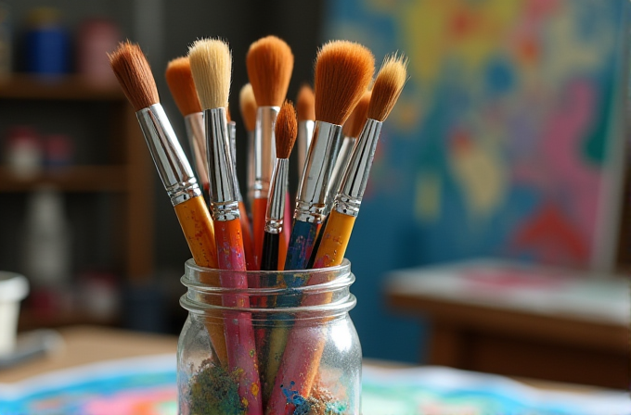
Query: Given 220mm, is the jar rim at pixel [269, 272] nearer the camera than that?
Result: no
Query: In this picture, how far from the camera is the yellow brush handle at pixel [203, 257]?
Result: 484mm
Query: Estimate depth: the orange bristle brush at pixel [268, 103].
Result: 508mm
